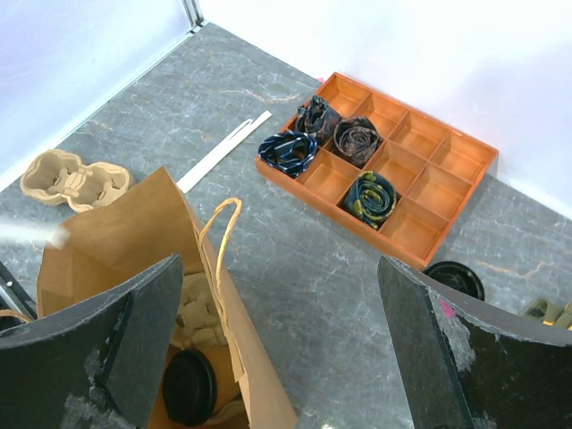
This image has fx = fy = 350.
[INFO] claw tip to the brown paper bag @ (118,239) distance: 286 mm
